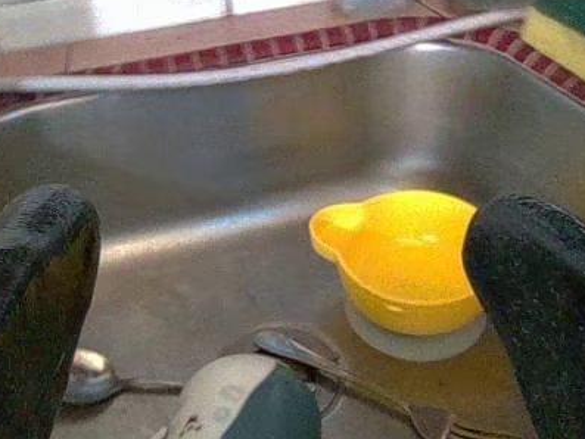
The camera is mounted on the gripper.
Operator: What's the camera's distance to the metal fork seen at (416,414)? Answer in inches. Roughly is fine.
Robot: 14 inches
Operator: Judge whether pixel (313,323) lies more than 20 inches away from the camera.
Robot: No
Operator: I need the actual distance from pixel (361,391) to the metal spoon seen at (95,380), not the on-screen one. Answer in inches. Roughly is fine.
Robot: 7 inches
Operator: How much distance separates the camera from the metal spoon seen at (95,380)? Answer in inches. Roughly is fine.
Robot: 14 inches
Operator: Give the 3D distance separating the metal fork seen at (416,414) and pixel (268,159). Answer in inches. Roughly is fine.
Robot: 8 inches
